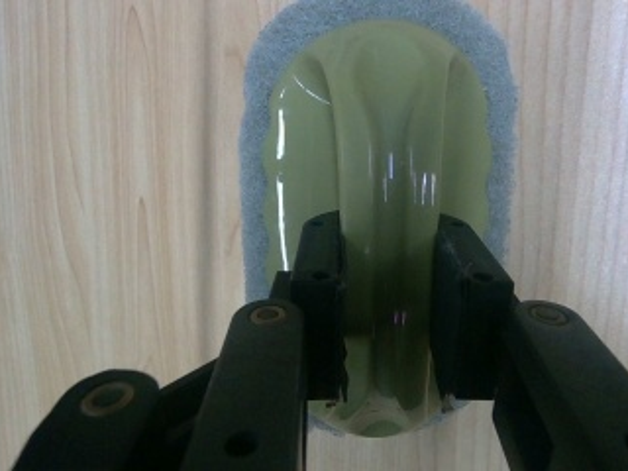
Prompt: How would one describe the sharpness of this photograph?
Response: The photograph is somewhat soft and lacks fine detail.

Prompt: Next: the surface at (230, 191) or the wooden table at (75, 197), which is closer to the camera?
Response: The surface at (230, 191) is nearer the lens.

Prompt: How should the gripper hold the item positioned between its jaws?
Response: It should grip the raised central ridge firmly from both sides.

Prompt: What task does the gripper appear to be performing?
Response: The gripper appears to be grasping or releasing a handled scrubber on a wooden surface.

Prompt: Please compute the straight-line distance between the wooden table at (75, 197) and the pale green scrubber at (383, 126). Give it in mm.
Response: I'd say 229 mm.

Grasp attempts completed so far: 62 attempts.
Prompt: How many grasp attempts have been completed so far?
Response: 62 attempts

